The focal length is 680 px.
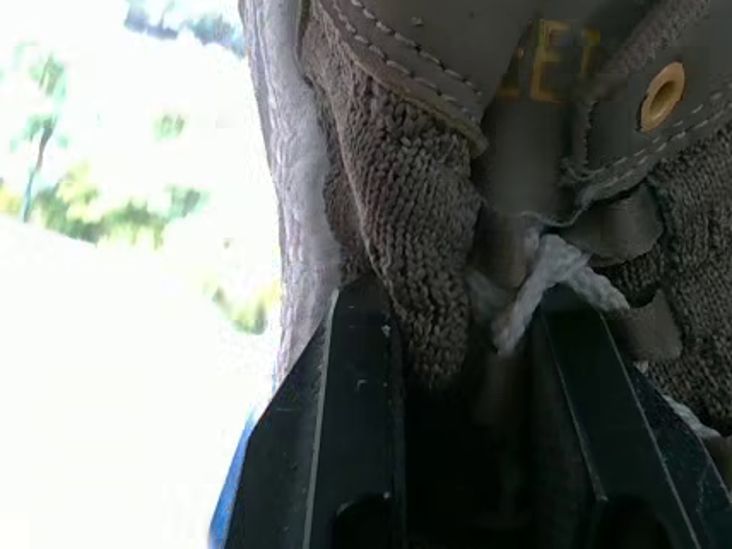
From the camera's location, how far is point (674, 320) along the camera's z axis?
0.088m

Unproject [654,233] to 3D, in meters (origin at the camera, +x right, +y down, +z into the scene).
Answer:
(0.037, -0.005, 0.085)

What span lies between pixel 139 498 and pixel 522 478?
34.8 cm

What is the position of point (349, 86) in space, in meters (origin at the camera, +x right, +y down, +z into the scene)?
(-0.002, -0.023, 0.081)

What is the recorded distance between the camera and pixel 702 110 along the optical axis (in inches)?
3.27

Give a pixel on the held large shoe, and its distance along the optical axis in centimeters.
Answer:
(520, 170), 8.3 centimeters

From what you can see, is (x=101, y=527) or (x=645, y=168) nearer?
(x=645, y=168)

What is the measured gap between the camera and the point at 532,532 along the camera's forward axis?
0.253ft

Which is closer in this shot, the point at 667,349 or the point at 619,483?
the point at 619,483

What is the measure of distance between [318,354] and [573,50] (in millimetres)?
48

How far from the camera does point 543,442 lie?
0.074 meters

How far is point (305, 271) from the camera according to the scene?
97 millimetres

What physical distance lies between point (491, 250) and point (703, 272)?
30 mm

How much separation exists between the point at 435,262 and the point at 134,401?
16.85 inches

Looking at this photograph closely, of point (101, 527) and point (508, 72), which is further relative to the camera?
point (101, 527)

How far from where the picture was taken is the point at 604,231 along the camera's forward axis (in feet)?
0.276

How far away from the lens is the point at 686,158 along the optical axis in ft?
0.278

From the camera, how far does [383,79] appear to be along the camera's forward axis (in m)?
0.077
